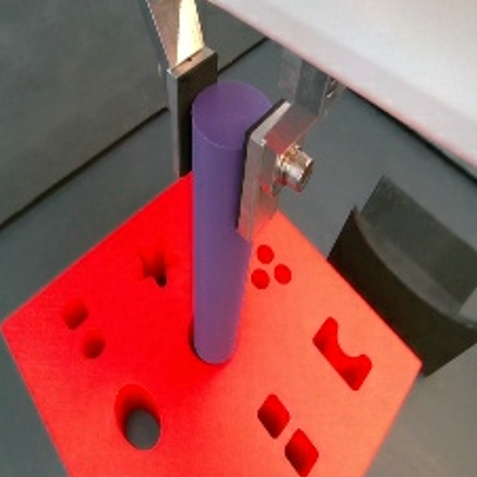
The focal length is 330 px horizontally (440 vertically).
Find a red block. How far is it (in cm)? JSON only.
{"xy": [313, 387], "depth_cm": 24.2}
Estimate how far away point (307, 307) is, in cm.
27.0
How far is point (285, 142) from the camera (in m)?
0.11
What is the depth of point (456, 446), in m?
0.28
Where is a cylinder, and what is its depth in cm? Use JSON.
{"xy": [222, 115], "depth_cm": 13.1}
